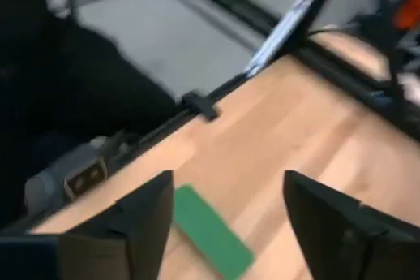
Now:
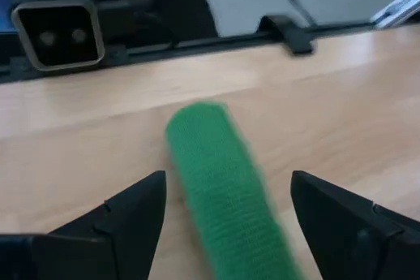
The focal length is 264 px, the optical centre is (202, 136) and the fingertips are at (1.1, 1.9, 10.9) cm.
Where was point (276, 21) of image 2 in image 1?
[187, 99]
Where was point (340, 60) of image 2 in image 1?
[236, 112]
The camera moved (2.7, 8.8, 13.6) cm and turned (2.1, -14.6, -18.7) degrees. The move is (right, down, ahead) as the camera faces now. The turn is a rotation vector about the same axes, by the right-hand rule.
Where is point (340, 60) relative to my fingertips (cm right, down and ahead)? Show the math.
Same point in image 1: (236, 112)
Lens distortion: small
Corrected for the turn = (236, 112) rotated by (-2.1, 14.6, 18.7) degrees = (312, 145)
Disparity in y = 145 − 60 = 85 px
Pixels from centre = 145 − 136 = 9 px
Depth = (focal length × move down − pixels from centre × move ahead) ÷ disparity = (264 × 8.8 − 9 × 13.6) ÷ 85 = (2323.2 − 122.4) ÷ 85 = 2200.8 ÷ 85 = 25.9 cm
Right of the camera ≈ 13.7 cm
Down from the camera ≈ -7.5 cm
Offset = (right, down, depth) − fingertips = (13.7, -7.5, 25.9) − (1.1, 1.9, 10.9) = (12.6, -9.4, 15.0) cm
Between the fingers? no
